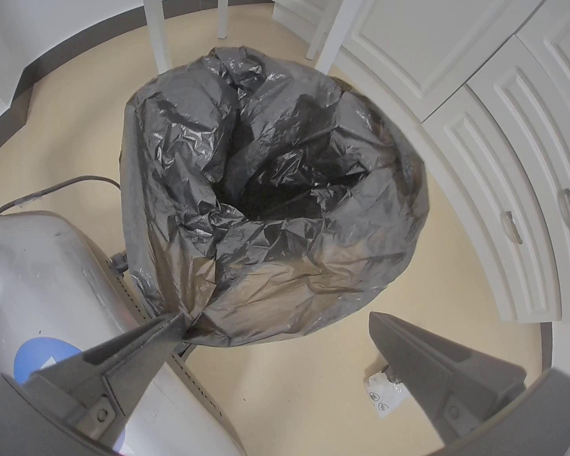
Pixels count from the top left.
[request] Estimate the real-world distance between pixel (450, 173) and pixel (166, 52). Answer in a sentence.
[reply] The segment joining pixel (450, 173) and pixel (166, 52) has a length of 0.805 m.
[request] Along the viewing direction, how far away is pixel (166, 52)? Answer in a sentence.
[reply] The scene depth at pixel (166, 52) is 0.284 m.
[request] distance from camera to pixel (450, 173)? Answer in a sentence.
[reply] The z-distance from the camera to pixel (450, 173) is 0.496 m.
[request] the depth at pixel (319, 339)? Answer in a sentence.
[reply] Pixel (319, 339) lies at roughly 0.352 m from the camera.
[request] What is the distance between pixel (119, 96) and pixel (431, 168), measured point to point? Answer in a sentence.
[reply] Taking depth into account, pixel (119, 96) and pixel (431, 168) are 0.950 m apart.
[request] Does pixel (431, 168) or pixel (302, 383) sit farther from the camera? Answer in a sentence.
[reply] Between pixel (431, 168) and pixel (302, 383), the one lying at greater depth is pixel (431, 168).
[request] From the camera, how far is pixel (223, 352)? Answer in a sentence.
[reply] The z-distance from the camera to pixel (223, 352) is 0.307 m.
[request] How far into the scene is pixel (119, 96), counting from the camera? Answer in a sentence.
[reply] The distance between the lens and pixel (119, 96) is 0.373 m.
